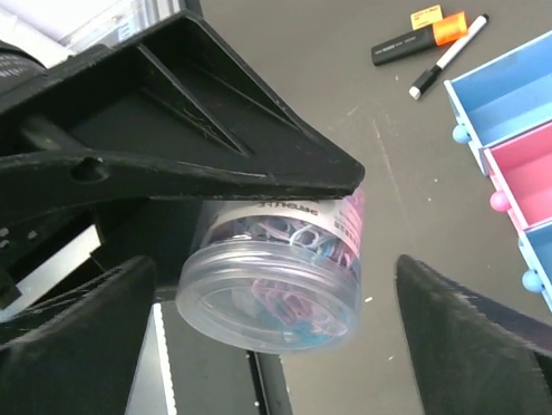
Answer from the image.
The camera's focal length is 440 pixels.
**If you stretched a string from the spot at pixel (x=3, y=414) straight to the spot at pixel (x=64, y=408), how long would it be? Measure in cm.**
2.1

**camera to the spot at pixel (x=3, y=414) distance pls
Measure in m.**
0.069

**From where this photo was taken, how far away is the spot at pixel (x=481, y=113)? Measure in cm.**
44.1

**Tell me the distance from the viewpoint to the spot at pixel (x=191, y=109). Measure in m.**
0.133

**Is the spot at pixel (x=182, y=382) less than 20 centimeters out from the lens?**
No

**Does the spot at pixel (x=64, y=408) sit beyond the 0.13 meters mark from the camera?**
No

